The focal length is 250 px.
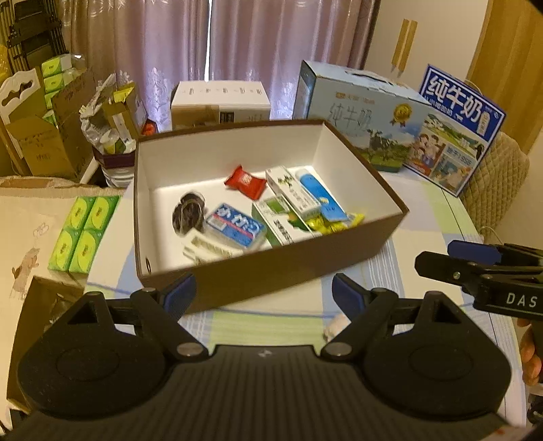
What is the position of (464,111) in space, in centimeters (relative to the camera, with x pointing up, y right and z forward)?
(24.4, 46.8, 41.8)

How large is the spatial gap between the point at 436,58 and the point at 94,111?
4.073 ft

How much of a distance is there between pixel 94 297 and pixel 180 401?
0.061 meters

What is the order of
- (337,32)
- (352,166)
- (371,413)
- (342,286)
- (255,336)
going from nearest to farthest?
(371,413)
(342,286)
(255,336)
(352,166)
(337,32)

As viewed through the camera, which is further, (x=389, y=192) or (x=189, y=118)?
(x=189, y=118)

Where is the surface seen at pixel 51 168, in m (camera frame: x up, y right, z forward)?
(0.201, -0.915, 0.777)

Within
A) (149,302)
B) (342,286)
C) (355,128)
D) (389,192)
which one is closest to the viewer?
(149,302)

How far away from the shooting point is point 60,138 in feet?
2.291

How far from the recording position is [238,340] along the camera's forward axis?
0.293m

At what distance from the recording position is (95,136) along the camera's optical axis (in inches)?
31.80

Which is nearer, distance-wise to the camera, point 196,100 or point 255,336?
point 255,336

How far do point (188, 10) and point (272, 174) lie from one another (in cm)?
119.8

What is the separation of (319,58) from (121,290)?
1389mm

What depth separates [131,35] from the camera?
40.17 inches

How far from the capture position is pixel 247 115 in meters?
0.436

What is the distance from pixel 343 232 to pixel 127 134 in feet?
3.071

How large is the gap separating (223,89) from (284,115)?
42.04 inches

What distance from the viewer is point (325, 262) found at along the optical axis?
1.066 ft

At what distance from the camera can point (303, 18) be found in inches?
39.93

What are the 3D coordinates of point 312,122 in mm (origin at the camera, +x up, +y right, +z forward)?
(176, 89, 452)

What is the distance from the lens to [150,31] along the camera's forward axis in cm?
102.9

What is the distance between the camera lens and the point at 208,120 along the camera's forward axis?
0.431 metres

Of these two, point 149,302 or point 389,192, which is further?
point 389,192
